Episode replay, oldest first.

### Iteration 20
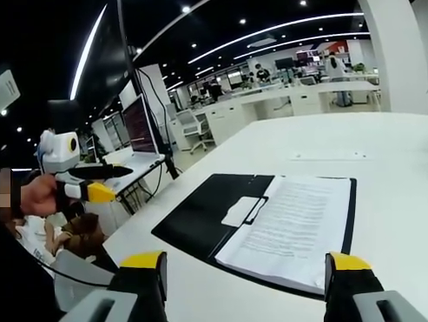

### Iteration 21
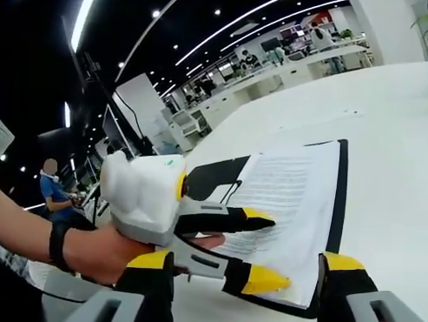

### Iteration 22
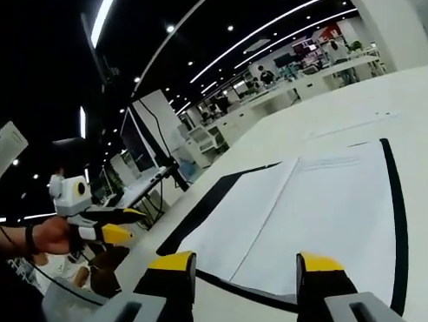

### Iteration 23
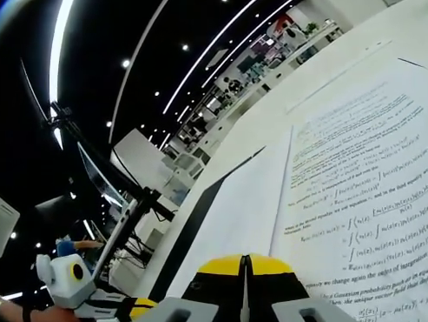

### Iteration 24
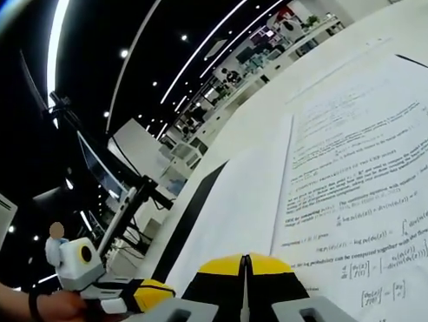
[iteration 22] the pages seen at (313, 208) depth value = 220 mm
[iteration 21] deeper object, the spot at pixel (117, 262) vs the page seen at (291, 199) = The page seen at (291, 199)
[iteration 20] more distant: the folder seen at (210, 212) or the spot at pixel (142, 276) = The folder seen at (210, 212)
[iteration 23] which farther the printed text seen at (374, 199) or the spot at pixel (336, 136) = The spot at pixel (336, 136)
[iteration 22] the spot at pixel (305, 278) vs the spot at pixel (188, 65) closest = The spot at pixel (305, 278)
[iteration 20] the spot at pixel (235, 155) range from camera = 796 mm
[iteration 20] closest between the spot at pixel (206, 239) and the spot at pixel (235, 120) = The spot at pixel (206, 239)
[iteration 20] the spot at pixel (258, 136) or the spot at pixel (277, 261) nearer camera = The spot at pixel (277, 261)
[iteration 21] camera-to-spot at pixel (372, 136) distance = 252 mm
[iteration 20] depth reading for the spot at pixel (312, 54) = 3888 mm
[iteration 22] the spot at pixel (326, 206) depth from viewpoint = 207 mm
